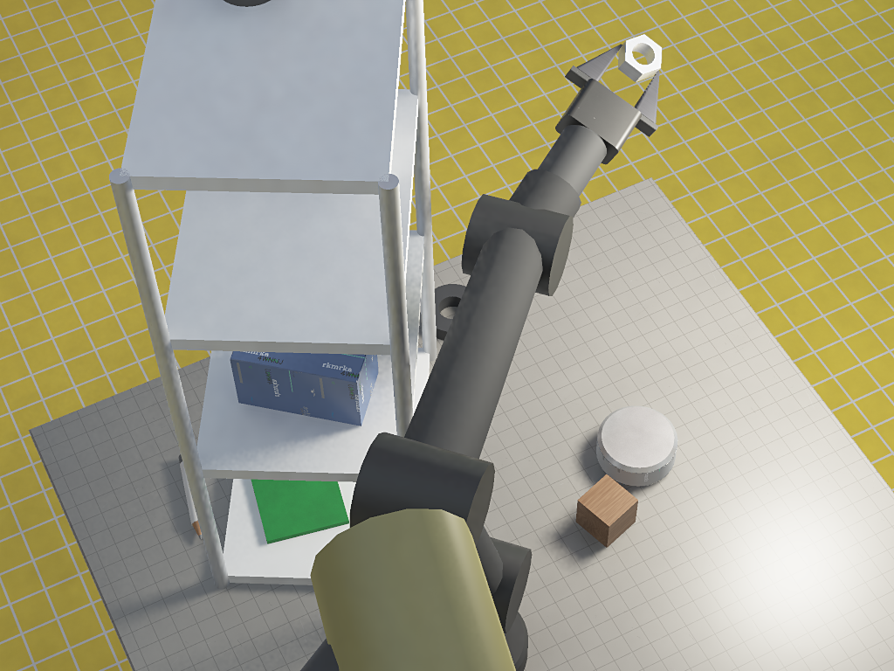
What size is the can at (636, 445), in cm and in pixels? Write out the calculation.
Physical size ≈ 8.7 cm
Edges: (632, 485), (641, 406)
Apparent size = √((641 − 632)² + (485 − 406)²) = 80 px
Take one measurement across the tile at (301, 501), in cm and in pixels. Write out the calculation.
Physical size ≈ 8.5 cm
Edges: (260, 512), (339, 491)
Apparent size = √((339 − 260)² + (512 − 491)²) = 82 px
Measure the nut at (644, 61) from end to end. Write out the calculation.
Physical size ≈ 4.3 cm
Edges: (623, 45), (657, 71)
Apparent size = √((657 − 623)² + (71 − 45)²) = 43 px
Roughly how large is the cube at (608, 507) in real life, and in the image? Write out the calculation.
Physical size ≈ 5.9 cm
Edges: (587, 530), (626, 490)
Apparent size = √((626 − 587)² + (530 − 490)²) = 56 px
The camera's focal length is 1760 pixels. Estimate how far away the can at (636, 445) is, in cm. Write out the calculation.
Depth = focal length × physical size / apparent size = 1760 × 8.7 / 80 = 191.4 cm
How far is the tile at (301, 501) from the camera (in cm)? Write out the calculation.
Depth = focal length × physical size / apparent size = 1760 × 8.5 / 82 = 182.4 cm
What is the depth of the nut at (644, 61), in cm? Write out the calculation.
Depth = focal length × physical size / apparent size = 1760 × 4.3 / 43 = 176.0 cm
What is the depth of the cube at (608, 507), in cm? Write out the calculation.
Depth = focal length × physical size / apparent size = 1760 × 5.9 / 56 = 185.4 cm
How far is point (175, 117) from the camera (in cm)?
133.9
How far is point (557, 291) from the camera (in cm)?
202.7
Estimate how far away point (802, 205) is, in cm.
308.6
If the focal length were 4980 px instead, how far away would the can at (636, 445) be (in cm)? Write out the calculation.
Depth = focal length × physical size / apparent size = 4980 × 8.7 / 80 = 541.6 cm
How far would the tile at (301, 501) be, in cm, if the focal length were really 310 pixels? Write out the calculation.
Depth = focal length × physical size / apparent size = 310 × 8.5 / 82 = 32.1 cm
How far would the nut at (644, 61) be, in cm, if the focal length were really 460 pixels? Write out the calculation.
Depth = focal length × physical size / apparent size = 460 × 4.3 / 43 = 46.0 cm
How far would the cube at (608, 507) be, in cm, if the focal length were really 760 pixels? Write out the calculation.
Depth = focal length × physical size / apparent size = 760 × 5.9 / 56 = 80.1 cm
